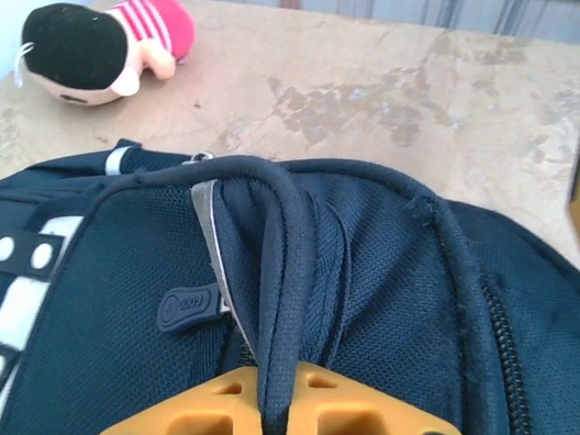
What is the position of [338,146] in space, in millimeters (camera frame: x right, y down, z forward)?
(45, -66, 407)

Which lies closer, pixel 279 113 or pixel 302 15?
pixel 279 113

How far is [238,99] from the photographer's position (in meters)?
0.455

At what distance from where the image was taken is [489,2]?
22.05 inches

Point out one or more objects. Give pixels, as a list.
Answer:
- carry handle (283,241)

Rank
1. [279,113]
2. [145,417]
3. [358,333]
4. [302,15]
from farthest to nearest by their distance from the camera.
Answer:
[302,15], [279,113], [358,333], [145,417]

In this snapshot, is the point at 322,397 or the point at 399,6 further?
the point at 399,6

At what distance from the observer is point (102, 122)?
0.435 meters

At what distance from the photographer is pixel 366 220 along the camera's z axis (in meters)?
0.122

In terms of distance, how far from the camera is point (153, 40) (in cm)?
44.2

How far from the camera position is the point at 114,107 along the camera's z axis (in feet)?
1.476

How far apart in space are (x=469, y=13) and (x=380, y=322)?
0.594 meters

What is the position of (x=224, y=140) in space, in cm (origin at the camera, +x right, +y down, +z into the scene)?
(-6.4, -7.5, 41.6)

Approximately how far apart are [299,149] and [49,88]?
25.5 cm

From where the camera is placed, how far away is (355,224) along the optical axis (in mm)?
122

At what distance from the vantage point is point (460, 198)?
36.6 centimetres

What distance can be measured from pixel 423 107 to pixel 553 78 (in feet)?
0.490

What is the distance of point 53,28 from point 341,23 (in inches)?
13.05
